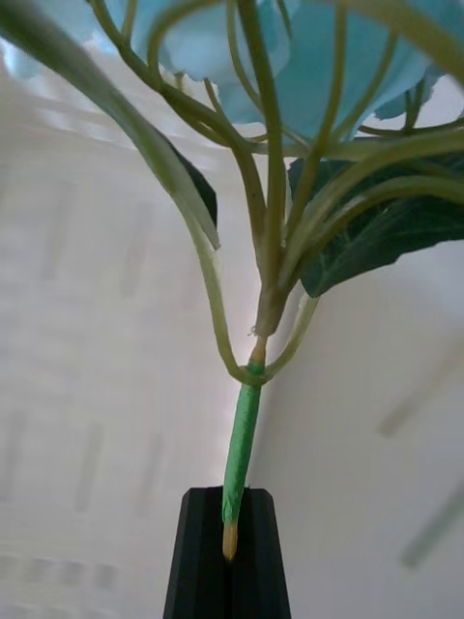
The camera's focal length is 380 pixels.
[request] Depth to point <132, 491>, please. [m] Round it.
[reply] 0.31 meters.
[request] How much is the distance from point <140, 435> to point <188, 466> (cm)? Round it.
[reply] 5 centimeters.
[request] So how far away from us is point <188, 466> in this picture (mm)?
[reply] 315 millimeters.
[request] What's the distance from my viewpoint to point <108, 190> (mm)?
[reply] 287 millimeters.
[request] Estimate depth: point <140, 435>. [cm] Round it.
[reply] 31 centimeters.
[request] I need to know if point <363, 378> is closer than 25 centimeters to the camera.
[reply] Nope.
